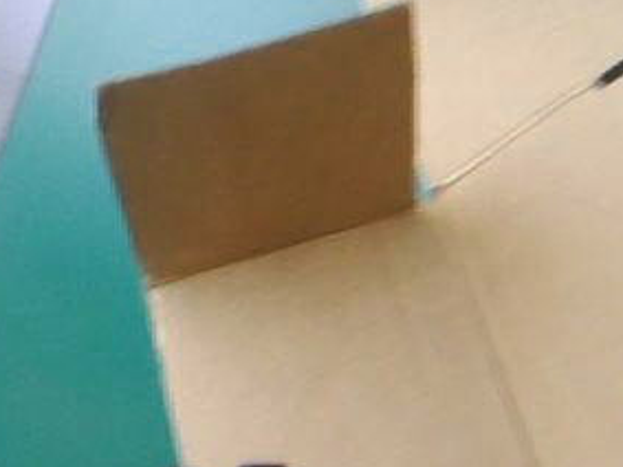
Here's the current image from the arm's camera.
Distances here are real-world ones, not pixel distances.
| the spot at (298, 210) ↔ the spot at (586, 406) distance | 11.1 centimetres |
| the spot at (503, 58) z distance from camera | 34.1 centimetres |
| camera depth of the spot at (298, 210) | 35.9 centimetres |
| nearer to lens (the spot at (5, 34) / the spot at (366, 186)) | the spot at (366, 186) |
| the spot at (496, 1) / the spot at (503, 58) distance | 2.0 centimetres |
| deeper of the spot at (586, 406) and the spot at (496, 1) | the spot at (496, 1) |
